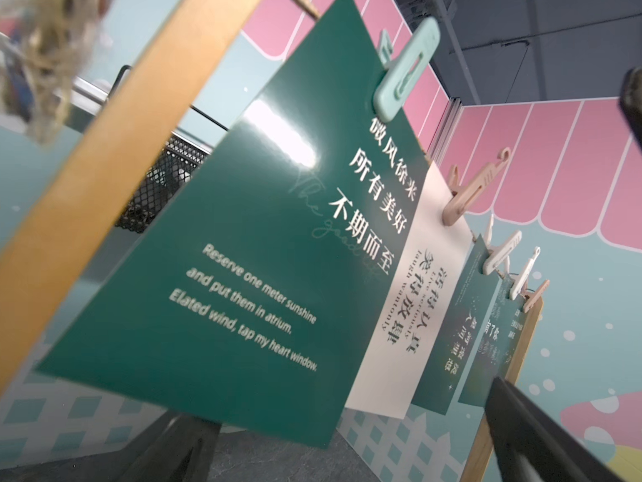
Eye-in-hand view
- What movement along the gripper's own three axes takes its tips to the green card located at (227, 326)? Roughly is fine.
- 36 millimeters left, then 30 millimeters up, then 0 millimeters back.
